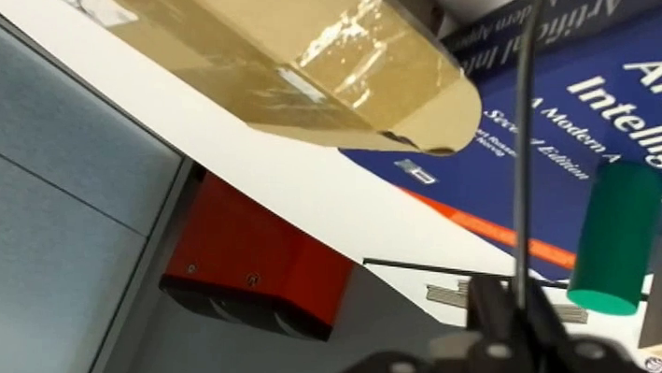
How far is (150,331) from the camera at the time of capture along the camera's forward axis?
2846 mm

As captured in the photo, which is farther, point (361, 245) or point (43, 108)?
point (43, 108)

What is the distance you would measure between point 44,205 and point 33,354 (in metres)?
0.55

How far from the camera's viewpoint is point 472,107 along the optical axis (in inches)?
11.37

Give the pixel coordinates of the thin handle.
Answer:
(524, 128)

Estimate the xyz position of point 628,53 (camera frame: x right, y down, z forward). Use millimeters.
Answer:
(101, -45, 231)

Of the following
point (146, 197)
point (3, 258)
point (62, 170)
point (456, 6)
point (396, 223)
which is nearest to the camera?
point (456, 6)

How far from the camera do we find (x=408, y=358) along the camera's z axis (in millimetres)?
119

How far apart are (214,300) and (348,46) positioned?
2084mm

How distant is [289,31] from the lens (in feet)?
0.83

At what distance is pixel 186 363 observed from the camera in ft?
8.68

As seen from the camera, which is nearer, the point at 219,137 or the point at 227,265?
the point at 219,137

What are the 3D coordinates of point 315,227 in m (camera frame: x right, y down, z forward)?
(-0.015, 0.042, 0.692)

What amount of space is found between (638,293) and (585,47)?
0.348 feet

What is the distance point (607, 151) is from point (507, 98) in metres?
0.05

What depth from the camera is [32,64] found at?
2.53 metres

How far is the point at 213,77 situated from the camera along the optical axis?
32.7 centimetres

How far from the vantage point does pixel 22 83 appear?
2.51 metres
